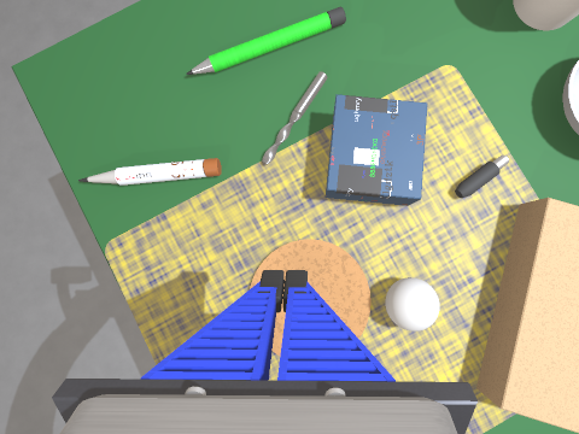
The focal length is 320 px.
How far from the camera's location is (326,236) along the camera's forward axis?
27.3 centimetres

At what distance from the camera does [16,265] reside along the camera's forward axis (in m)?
1.072

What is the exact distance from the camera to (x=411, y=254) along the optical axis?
0.872 feet

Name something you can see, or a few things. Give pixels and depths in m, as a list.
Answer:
- plug (480, 177): 0.255 m
- marker (159, 172): 0.276 m
- coaster (326, 277): 0.266 m
- box (376, 150): 0.241 m
- ball (413, 304): 0.224 m

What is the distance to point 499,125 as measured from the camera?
0.892 ft

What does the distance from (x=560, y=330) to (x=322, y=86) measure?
0.266 meters

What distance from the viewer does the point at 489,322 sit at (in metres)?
0.255

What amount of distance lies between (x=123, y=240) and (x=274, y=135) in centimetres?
15.7

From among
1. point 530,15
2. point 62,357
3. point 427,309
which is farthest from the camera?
point 62,357

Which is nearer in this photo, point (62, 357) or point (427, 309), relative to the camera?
point (427, 309)

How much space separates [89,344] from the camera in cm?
102.6

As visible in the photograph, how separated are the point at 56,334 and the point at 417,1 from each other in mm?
1241

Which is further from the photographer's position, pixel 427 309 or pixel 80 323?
pixel 80 323

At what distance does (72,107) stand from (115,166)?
68 millimetres

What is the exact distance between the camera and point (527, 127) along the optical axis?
27.0 cm

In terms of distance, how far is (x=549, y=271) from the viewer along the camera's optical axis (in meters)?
0.221

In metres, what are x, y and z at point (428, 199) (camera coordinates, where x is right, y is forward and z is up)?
(0.120, 0.270, 0.015)

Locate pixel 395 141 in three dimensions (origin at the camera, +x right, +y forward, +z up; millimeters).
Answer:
(81, 241, 57)
